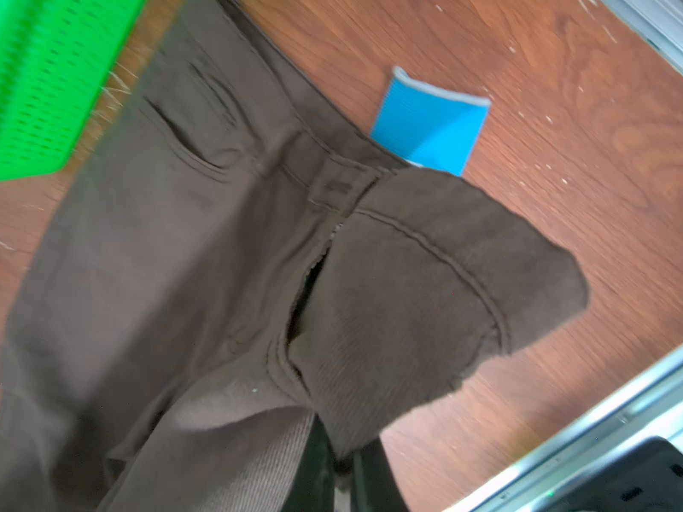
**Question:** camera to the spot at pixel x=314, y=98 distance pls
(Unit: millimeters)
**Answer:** 221 mm or so.

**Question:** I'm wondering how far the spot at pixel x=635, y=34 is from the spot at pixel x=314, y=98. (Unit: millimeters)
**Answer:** 211 mm

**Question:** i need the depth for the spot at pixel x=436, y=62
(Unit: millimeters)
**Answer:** Looks like 201 mm.

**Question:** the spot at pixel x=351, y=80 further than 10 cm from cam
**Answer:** Yes

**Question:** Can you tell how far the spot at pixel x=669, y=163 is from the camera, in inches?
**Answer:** Somewhere near 7.3 in.

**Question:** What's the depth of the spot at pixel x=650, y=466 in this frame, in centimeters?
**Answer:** Estimated at 22.4 cm.

